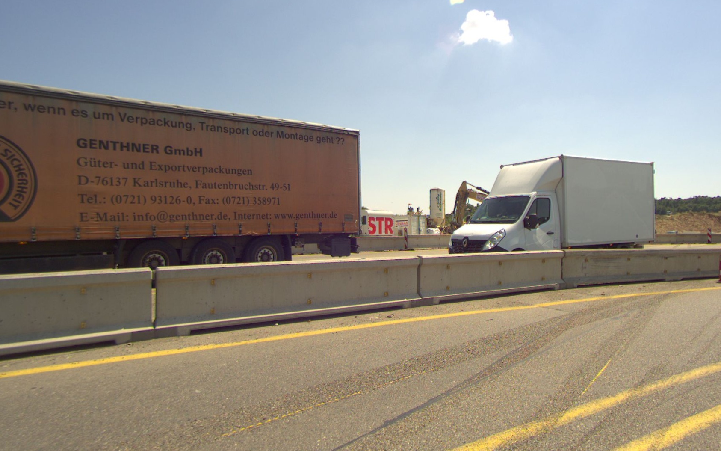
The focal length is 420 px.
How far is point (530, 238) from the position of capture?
415 inches

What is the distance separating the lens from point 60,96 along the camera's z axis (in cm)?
843

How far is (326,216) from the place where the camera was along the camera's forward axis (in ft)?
39.1

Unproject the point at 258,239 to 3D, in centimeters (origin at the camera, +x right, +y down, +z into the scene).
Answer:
(-274, 36, 1139)

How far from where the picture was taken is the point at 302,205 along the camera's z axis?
11.5m

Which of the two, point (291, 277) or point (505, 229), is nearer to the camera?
point (291, 277)

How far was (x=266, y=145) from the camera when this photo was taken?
1087cm

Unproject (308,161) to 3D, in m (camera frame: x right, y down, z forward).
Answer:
(-1.42, -1.70, 11.58)

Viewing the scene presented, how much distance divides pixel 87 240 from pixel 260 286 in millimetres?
5685

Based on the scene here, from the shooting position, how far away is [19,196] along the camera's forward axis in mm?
8030

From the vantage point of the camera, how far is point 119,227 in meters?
8.94

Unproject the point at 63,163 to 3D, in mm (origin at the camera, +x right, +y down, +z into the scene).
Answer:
(-5939, -1188, 8453)

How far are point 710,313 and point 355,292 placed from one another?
560 centimetres

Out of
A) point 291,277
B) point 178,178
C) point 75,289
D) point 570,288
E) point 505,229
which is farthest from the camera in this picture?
point 505,229

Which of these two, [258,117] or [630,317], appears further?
[258,117]

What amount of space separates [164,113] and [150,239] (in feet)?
8.95

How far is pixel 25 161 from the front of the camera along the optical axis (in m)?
8.10

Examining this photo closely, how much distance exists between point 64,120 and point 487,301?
880cm

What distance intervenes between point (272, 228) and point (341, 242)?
2.50 m

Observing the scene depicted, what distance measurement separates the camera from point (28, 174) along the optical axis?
8115mm

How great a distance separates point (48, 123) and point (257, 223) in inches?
184

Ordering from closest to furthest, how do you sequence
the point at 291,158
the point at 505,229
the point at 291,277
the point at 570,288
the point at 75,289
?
the point at 75,289 → the point at 291,277 → the point at 570,288 → the point at 505,229 → the point at 291,158

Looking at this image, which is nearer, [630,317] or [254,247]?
[630,317]
